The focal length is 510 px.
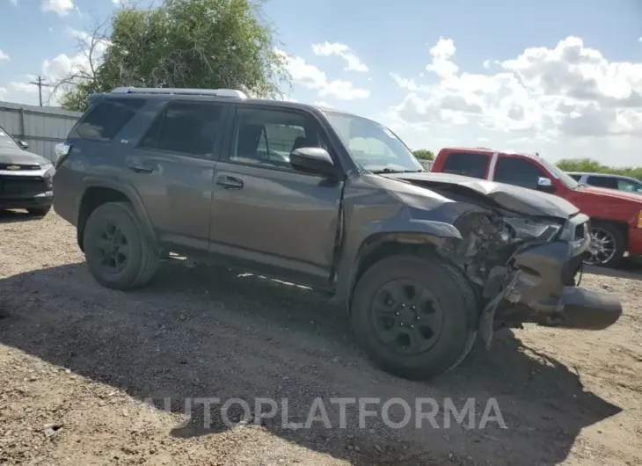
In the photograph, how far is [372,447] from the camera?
2.86 meters

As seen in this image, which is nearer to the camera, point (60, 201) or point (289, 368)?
point (289, 368)

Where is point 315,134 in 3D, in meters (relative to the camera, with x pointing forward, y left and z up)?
(4.16, 0.05, 0.80)

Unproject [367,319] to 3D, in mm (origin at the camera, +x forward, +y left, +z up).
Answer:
(3736, -340, -638)

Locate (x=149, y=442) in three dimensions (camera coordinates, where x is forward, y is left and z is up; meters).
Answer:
(2.74, 0.93, -1.13)

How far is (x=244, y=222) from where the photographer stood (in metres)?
4.30

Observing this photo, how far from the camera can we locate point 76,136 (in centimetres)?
536

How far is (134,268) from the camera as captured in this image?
16.0 ft

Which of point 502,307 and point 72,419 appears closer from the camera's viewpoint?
point 72,419

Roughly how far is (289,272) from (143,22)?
18.8 meters

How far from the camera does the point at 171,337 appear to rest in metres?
4.10

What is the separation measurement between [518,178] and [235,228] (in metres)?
6.09

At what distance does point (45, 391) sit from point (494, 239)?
3.18 metres

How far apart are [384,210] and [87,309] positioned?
2810 millimetres

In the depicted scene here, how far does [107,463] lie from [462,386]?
7.79 ft

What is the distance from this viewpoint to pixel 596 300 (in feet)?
11.7

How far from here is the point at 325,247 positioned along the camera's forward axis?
154 inches

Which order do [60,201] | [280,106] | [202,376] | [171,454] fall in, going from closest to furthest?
[171,454] → [202,376] → [280,106] → [60,201]

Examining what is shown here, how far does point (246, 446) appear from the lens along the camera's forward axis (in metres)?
2.76

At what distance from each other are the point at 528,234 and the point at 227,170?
2501 millimetres

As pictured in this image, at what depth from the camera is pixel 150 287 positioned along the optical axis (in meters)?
5.27

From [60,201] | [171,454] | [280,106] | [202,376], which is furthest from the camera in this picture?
[60,201]
